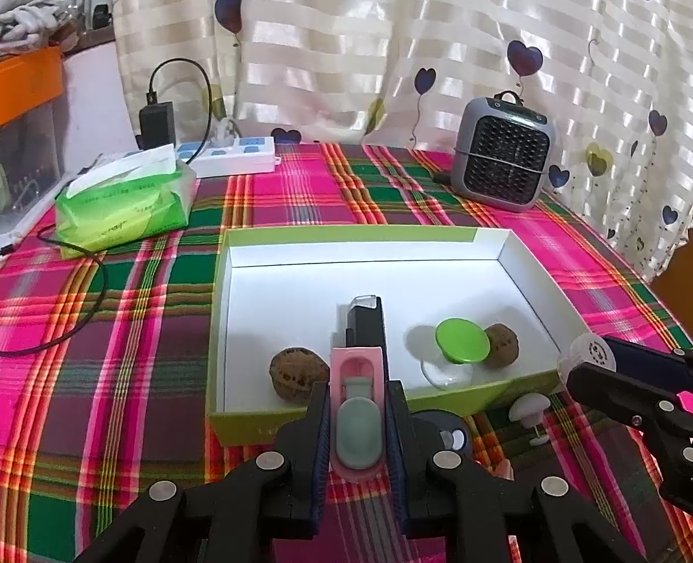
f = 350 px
**Question:** What's the distance to the tissue pack at (127, 200) from the camera position? Measure in inches.
**Answer:** 10.7 inches

**Question:** What's the length of the vector from the tissue pack at (127, 200) to the white knob at (529, 407)? Measure in inches.
**Answer:** 13.9 inches

**Question:** Which one is more distant from the lens: the power strip at (236, 155) or the white knob at (529, 407)?
**Answer:** the power strip

